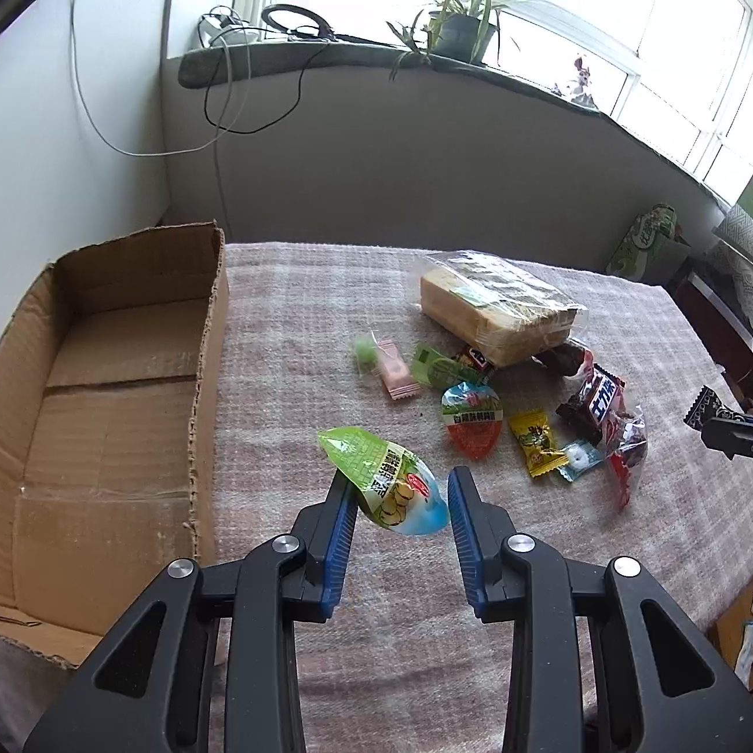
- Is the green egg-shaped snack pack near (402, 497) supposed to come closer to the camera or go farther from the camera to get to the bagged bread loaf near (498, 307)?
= farther
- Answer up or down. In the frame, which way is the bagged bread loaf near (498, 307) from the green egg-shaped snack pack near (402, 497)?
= up
